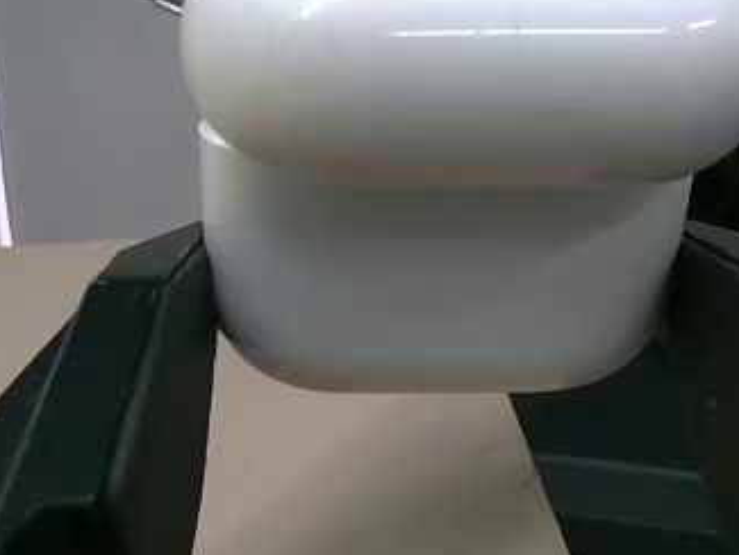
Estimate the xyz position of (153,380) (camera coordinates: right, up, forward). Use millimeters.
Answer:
(-17, -8, 70)

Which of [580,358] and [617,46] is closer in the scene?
[617,46]

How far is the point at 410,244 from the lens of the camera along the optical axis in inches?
3.43

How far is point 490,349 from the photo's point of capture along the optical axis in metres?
0.09

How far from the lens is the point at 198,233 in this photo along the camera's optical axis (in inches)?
3.74

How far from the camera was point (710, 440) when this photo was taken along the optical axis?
8.6cm

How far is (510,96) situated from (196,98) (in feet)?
0.09

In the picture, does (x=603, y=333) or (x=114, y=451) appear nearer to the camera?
(x=114, y=451)

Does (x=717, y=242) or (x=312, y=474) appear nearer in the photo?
(x=717, y=242)

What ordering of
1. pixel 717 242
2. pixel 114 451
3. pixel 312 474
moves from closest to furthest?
pixel 114 451 < pixel 717 242 < pixel 312 474

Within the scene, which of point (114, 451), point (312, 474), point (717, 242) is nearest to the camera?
point (114, 451)

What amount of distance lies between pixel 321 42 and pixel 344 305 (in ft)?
0.10

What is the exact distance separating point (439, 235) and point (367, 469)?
282 millimetres

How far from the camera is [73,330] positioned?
0.07 metres

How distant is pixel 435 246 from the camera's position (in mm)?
88

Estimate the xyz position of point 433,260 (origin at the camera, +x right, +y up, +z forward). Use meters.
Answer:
(0.006, 0.002, 0.089)

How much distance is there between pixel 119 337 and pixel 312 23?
3.0 cm

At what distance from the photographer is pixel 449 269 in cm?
8.9

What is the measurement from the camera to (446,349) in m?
0.09

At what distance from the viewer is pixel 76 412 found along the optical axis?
0.07 metres

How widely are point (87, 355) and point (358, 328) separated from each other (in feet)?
0.10

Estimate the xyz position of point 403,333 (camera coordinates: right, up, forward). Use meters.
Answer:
(0.003, -0.006, 0.092)
